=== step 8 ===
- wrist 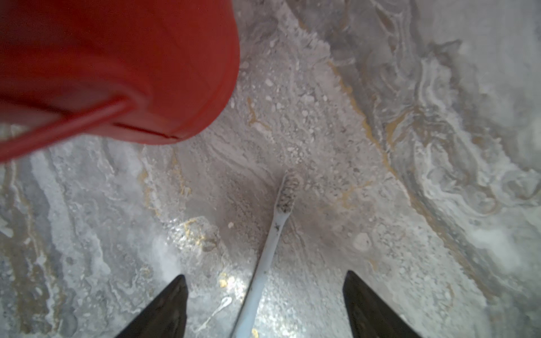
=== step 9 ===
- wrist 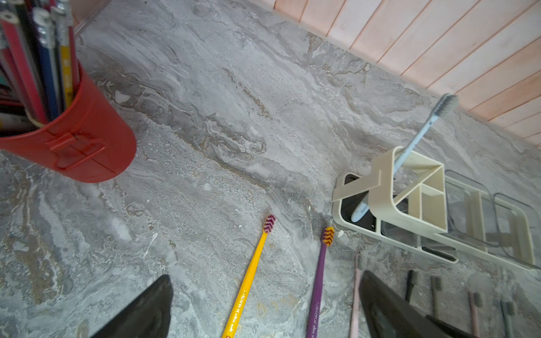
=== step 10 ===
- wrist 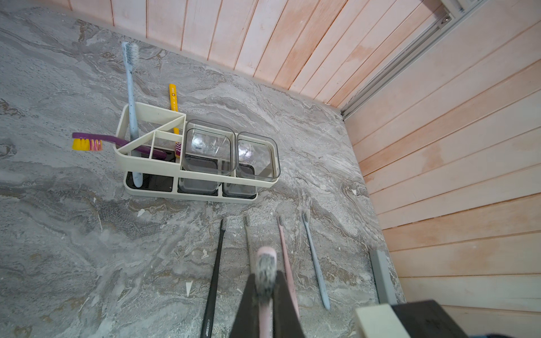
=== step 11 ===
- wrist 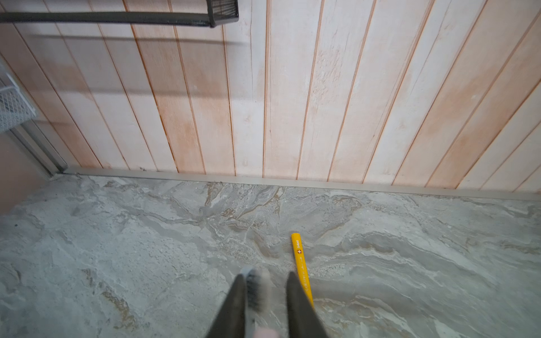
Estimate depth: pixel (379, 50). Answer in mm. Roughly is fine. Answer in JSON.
{"value_mm": 270}
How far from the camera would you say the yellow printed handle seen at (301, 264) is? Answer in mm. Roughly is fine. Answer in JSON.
{"value_mm": 261}
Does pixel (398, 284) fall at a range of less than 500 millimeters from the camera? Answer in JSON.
{"value": true}
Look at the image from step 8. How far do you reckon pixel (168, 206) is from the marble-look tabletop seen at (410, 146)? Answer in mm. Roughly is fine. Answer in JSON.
{"value_mm": 138}
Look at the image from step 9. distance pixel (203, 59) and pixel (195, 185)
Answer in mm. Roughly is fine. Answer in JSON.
{"value_mm": 210}
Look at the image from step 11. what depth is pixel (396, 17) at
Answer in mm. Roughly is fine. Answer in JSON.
{"value_mm": 248}
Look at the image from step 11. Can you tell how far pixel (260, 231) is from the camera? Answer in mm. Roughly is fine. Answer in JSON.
{"value_mm": 306}
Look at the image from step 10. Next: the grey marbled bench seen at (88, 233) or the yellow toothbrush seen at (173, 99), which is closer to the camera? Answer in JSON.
{"value": "grey marbled bench"}
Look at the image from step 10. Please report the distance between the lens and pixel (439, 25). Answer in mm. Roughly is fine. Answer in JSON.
{"value_mm": 512}
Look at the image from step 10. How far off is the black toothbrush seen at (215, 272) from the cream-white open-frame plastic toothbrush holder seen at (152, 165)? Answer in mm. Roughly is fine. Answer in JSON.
{"value_mm": 185}
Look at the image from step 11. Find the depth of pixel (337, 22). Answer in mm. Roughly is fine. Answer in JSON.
{"value_mm": 257}
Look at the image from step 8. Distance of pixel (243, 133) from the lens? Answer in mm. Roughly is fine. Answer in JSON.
{"value_mm": 103}
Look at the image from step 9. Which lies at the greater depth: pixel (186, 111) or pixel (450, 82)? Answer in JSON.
{"value": "pixel (450, 82)"}
